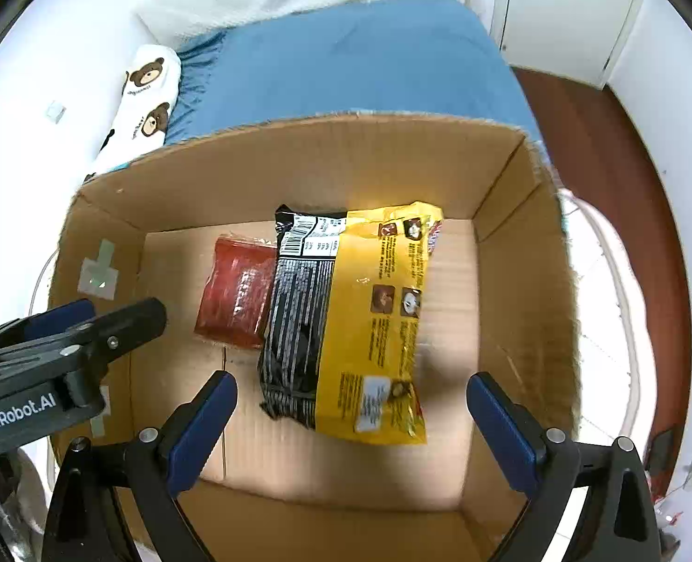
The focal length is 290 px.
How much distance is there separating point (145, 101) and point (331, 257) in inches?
47.71

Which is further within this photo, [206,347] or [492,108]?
[492,108]

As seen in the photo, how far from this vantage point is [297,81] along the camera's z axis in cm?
69.2

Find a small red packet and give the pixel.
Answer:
(236, 293)

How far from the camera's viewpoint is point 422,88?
23.57 inches

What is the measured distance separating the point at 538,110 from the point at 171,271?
1864 mm

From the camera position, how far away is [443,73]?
606mm

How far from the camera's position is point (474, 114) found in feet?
1.807

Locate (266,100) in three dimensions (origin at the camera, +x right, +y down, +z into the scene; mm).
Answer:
(-225, -512, 691)

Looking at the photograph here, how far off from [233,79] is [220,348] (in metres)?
0.967

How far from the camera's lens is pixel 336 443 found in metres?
0.204

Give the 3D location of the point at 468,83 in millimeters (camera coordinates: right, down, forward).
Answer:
(316, -517, 582)

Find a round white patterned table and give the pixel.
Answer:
(619,293)

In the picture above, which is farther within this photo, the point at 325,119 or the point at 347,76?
the point at 347,76

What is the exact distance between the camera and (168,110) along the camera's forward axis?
800mm

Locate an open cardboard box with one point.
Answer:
(305, 162)

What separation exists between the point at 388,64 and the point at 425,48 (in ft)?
0.513

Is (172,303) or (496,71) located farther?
(496,71)

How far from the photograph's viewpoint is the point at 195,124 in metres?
0.744

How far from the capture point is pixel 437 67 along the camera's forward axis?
0.616 m
